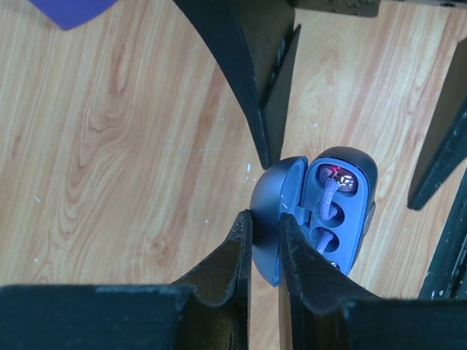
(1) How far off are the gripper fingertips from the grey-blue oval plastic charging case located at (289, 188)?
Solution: 1.9 centimeters
